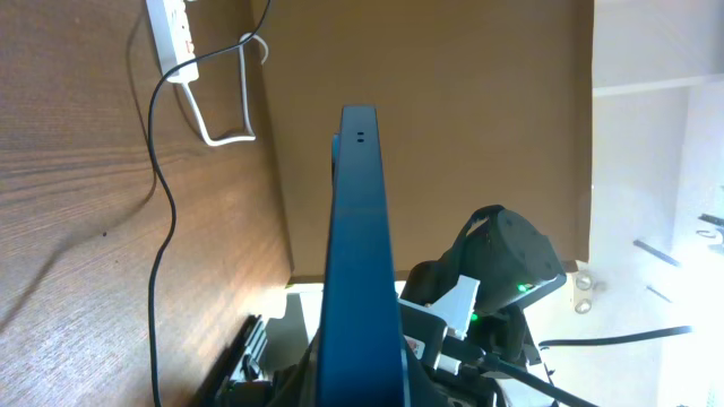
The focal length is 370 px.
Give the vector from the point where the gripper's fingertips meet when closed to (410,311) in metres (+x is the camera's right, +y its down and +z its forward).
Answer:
(0.024, 0.019, 0.084)

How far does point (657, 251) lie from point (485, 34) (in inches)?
103.97

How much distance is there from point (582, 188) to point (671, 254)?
237.1 cm

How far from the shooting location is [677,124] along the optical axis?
238.7cm

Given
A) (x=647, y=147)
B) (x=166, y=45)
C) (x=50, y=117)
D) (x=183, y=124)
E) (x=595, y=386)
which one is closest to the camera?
(x=50, y=117)

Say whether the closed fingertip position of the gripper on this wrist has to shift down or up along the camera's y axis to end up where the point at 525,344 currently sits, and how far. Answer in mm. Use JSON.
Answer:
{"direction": "down", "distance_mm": 81}

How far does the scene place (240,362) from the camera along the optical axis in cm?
57.5

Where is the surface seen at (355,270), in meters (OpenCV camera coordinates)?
(-0.002, 0.016, 0.090)

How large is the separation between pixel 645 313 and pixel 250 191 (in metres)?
3.255

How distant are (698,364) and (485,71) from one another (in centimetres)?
300.1

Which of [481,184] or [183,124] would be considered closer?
[183,124]

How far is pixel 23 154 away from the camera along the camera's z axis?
284mm

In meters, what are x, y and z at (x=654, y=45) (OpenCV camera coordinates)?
(1.595, -0.868, 1.988)

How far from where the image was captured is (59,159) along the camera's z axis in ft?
1.035

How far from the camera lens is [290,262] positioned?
3.305 ft

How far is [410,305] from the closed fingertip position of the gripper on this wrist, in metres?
0.092

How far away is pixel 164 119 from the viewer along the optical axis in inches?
18.81

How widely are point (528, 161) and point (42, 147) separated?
91.2cm

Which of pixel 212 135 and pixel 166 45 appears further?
pixel 212 135

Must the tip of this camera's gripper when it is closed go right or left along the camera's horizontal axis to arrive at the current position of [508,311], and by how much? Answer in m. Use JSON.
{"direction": "right", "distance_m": 0.113}

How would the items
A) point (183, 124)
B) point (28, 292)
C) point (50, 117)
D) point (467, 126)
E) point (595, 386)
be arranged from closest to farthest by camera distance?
point (28, 292) → point (50, 117) → point (183, 124) → point (467, 126) → point (595, 386)

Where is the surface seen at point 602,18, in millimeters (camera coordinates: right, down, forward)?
(1300, -1009, 1972)

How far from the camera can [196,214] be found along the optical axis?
0.536 metres

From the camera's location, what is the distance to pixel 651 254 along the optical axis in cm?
266.0

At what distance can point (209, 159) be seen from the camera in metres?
0.595

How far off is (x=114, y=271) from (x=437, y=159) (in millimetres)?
729

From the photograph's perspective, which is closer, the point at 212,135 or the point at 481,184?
the point at 212,135
